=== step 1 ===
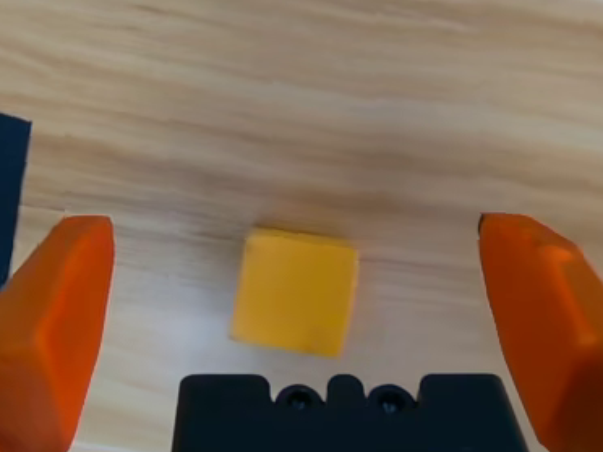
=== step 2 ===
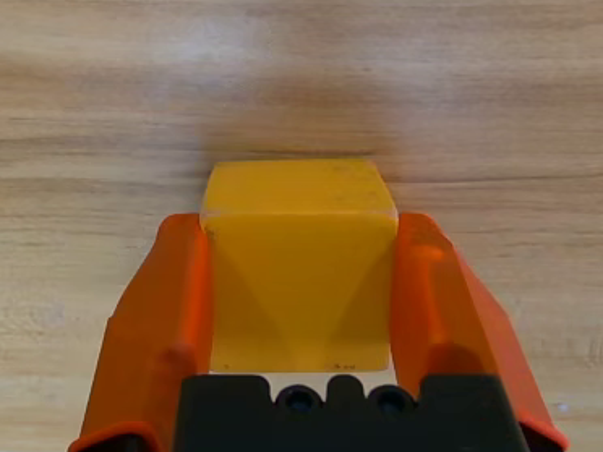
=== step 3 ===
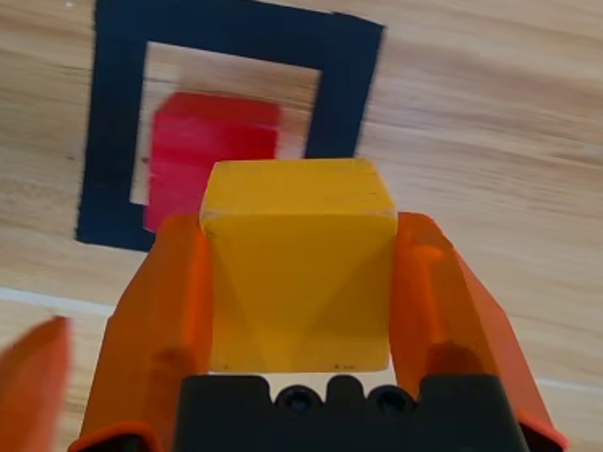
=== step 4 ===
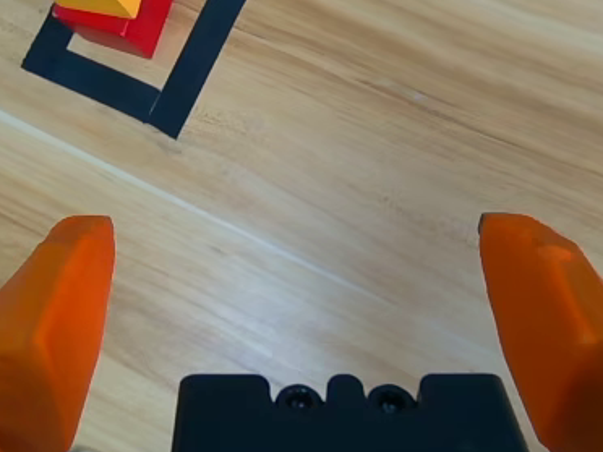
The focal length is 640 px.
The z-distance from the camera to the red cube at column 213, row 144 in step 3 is eight inches.
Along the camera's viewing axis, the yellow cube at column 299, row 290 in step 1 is ten inches out.
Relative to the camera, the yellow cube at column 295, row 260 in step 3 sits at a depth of five inches.
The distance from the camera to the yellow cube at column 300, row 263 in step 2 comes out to five inches.
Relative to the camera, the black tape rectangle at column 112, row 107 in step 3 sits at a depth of nine inches.
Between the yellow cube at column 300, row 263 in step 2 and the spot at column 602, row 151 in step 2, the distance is three inches.
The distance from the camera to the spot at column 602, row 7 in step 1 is ten inches.
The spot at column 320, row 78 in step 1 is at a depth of ten inches.
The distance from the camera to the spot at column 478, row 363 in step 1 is eleven inches.
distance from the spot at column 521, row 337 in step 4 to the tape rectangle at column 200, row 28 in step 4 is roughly ten inches
